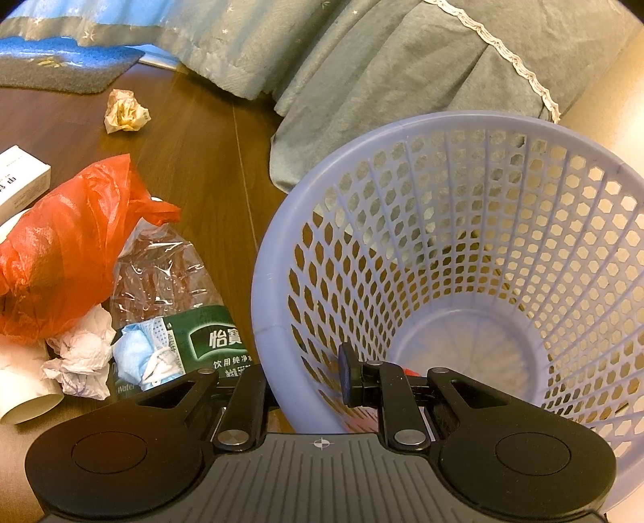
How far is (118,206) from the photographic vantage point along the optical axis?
15.3 centimetres

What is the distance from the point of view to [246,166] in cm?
42.4

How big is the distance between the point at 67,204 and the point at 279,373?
0.140 meters

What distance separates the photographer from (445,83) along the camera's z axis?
1.044ft

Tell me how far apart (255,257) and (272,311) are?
0.227 meters

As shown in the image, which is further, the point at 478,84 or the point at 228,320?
the point at 478,84

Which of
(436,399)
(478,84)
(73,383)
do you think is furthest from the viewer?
(478,84)

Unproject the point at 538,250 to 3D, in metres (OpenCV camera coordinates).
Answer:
(0.181, -0.024, 0.190)

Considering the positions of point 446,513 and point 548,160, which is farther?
point 548,160

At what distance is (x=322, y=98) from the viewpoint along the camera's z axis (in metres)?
0.422

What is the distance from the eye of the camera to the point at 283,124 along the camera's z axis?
19.91 inches

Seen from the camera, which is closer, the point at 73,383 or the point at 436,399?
the point at 436,399

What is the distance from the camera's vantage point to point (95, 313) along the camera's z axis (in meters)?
0.151

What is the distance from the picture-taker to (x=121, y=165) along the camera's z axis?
159mm

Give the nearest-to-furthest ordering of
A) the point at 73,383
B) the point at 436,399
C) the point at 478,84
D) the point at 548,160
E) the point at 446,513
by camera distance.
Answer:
the point at 446,513 → the point at 436,399 → the point at 73,383 → the point at 548,160 → the point at 478,84

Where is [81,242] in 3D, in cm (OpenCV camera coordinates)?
(-12.0, -1.9, 11.9)

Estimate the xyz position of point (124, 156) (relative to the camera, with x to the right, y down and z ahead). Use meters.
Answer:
(-0.131, -0.086, 0.164)

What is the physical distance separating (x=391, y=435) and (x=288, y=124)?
1.782 ft

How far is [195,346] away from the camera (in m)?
0.178

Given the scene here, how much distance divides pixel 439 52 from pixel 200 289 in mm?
422

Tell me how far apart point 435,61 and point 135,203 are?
40.5 centimetres

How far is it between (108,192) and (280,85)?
1.944 feet

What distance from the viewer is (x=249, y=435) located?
57 mm
